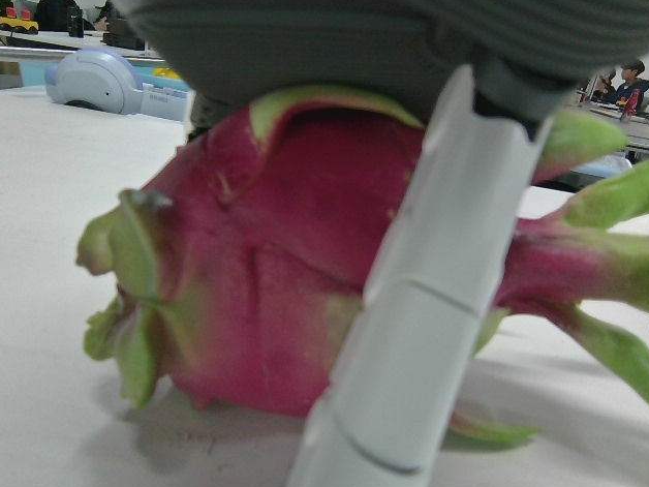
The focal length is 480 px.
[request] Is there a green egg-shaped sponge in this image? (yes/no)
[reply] no
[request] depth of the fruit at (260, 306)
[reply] ~11.7 cm
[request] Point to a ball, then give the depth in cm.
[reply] not in the image
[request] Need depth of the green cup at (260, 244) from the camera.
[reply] no green cup visible
